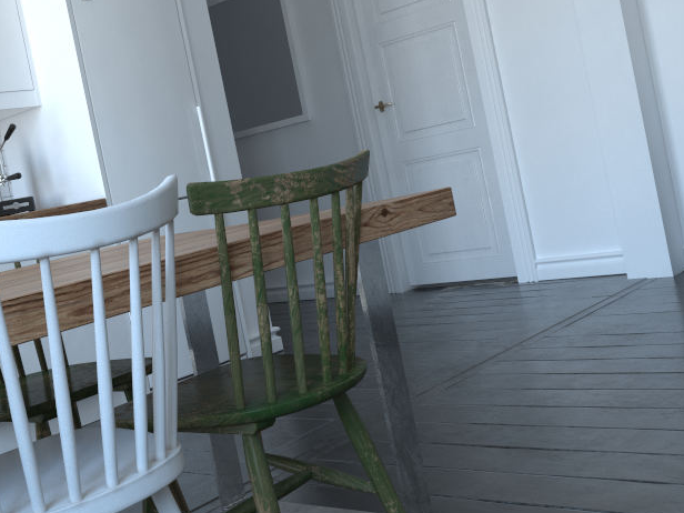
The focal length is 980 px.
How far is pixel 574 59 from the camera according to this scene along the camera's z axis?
4.98 metres

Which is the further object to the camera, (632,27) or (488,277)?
(488,277)

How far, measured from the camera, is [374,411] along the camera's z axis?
323 cm

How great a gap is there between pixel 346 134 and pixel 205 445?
3.15 meters

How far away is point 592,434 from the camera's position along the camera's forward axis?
2.60 meters

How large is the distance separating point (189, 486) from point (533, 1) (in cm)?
332

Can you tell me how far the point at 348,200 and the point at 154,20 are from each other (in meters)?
2.78

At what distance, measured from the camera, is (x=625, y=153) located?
4.71 meters

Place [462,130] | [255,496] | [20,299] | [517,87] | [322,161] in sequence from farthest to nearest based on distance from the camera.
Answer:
[322,161] > [462,130] > [517,87] > [255,496] > [20,299]

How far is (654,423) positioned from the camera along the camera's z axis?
259cm

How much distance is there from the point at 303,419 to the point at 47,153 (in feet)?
5.77

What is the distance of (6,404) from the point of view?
211cm

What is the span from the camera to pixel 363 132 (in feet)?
19.4

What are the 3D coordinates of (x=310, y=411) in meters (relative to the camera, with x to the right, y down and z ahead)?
(-0.11, 0.53, 3.43)

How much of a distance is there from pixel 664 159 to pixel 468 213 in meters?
1.22

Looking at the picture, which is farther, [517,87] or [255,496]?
[517,87]

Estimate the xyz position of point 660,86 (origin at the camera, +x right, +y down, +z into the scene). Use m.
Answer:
(1.52, -0.82, 4.74)

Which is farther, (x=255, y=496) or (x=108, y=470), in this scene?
(x=255, y=496)

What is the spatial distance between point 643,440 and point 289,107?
416 cm

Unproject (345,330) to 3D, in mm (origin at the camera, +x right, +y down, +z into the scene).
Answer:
(6, 129, 1741)

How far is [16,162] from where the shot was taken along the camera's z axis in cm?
437

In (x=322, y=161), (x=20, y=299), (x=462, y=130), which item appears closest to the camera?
(x=20, y=299)

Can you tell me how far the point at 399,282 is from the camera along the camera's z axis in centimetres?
595
